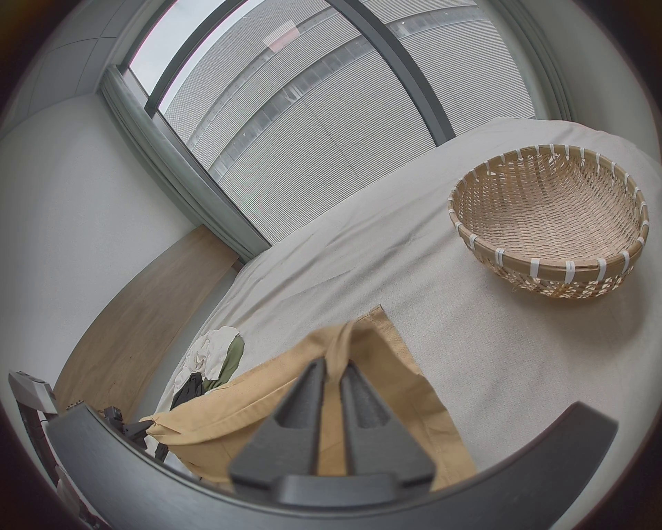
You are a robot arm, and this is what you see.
**Can you tell if point (430, 302) is more than 10 centimetres away from the camera? Write 1 for yes and 0 for no.**
1

**Can you tell if point (281, 262) is more than 41 centimetres away from the camera? Write 1 for yes and 0 for no.**
1

**Can you tell if point (281, 181) is more than 70 centimetres away from the camera? Write 1 for yes and 0 for no.**
1

**Can you tell if point (285, 304) is more than 88 centimetres away from the camera? Write 1 for yes and 0 for no.**
0

**Can you tell if point (444, 382) is more than 6 centimetres away from the camera? Write 1 for yes and 0 for no.**
1

**Can you tell if point (268, 170) is more than 240 centimetres away from the camera? Write 1 for yes and 0 for no.**
0

**please estimate depth for point (292, 315)**
40.1 centimetres

